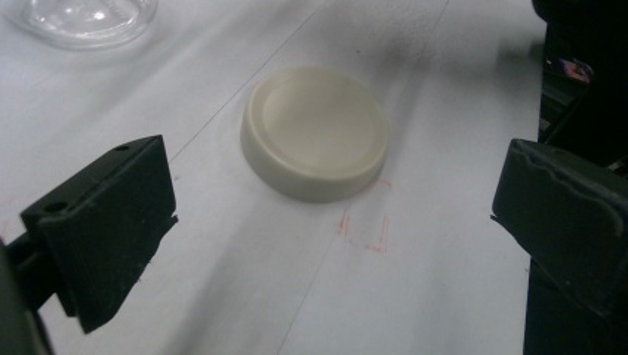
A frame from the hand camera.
Of point (434, 74) and point (378, 309), nearest the camera position is point (378, 309).
Point (422, 37) sits deeper in the scene than point (348, 231), by 0.107 m.
Of the two, point (99, 141) and point (387, 156), the one nearest the camera is point (99, 141).
In camera coordinates, point (199, 139) has a depth of 0.173 m.
The estimated distance from point (378, 309) to point (434, 74) is 0.185 m.
The direct distance between point (348, 231) and point (199, 139) works out to 0.093 m.
